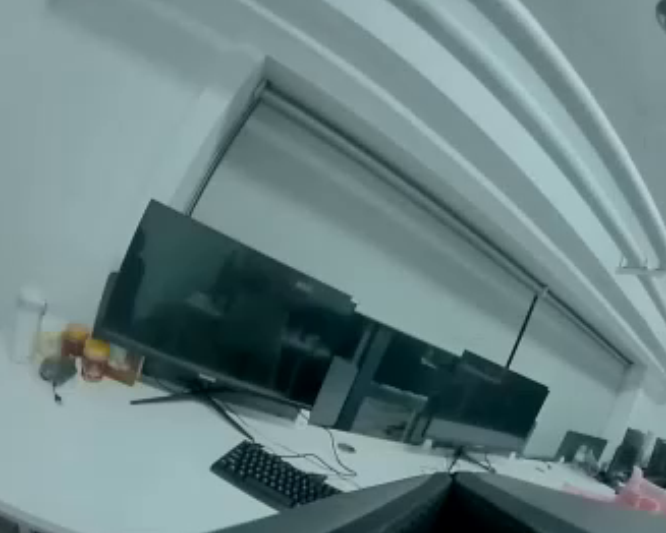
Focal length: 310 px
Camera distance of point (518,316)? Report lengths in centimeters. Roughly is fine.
154 centimeters, roughly.
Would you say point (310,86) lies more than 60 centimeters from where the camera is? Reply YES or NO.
YES
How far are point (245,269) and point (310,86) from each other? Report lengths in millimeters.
Straight line: 690 millimeters.
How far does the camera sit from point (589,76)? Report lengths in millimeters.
It's 1400 millimeters away.
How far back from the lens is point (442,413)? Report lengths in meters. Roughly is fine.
I'd say 0.95 meters.
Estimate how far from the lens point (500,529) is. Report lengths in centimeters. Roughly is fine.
Somewhere near 6 centimeters.
